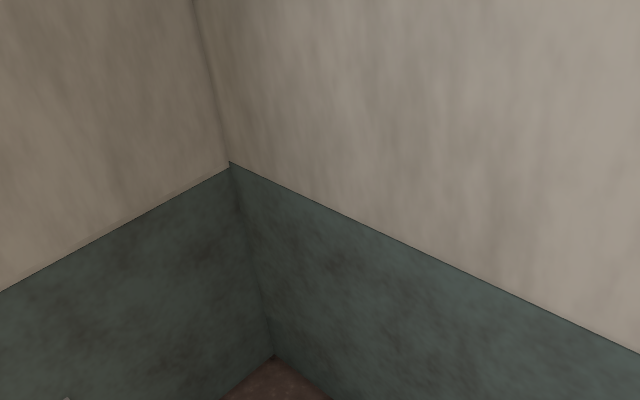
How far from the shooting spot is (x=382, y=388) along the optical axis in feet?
5.647

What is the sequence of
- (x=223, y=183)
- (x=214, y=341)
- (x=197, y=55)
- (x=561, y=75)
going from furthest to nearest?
(x=214, y=341)
(x=223, y=183)
(x=197, y=55)
(x=561, y=75)

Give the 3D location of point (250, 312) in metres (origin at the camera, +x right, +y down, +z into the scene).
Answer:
(-0.257, 0.417, 2.051)

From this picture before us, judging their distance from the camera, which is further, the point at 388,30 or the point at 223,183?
the point at 223,183

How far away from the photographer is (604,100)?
0.818 m

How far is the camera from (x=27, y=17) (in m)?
1.207

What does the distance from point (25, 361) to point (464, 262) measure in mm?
1165

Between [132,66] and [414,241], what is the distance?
2.736ft

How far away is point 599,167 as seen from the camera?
0.873 m

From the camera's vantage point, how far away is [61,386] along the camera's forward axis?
157.4cm

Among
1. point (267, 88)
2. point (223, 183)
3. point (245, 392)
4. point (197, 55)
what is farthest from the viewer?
point (245, 392)

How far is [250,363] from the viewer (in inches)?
84.67

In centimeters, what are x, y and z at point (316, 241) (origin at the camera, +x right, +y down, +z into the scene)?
(-1.0, 11.9, 158.8)

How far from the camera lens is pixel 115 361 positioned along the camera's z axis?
1682 millimetres

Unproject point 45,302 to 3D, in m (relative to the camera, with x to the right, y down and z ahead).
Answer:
(-0.721, 0.269, 1.454)

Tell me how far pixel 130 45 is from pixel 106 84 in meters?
0.115

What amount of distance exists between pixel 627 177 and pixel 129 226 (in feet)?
4.063

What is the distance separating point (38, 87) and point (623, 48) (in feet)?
3.871

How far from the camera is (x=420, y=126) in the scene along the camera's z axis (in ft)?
3.613

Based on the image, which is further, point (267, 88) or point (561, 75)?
point (267, 88)

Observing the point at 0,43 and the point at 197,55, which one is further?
the point at 197,55

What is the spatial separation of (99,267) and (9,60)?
59.3 centimetres

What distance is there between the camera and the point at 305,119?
136.0 centimetres
